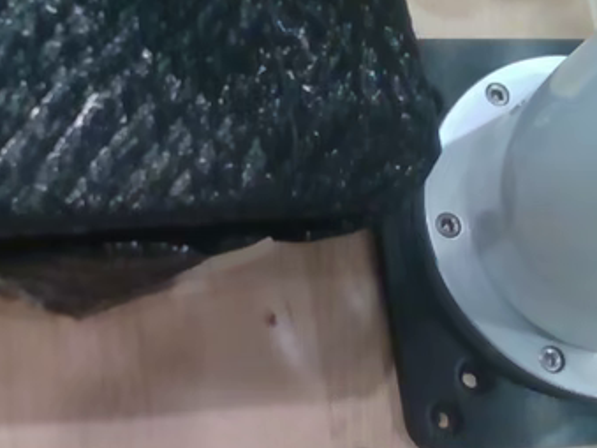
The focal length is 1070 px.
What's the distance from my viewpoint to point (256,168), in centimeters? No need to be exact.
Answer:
25
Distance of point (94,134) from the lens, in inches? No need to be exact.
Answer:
10
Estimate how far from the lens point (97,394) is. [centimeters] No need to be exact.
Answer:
32
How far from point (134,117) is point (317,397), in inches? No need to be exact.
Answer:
5
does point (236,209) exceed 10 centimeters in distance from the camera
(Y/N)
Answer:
Y
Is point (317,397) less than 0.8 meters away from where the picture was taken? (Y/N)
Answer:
Y
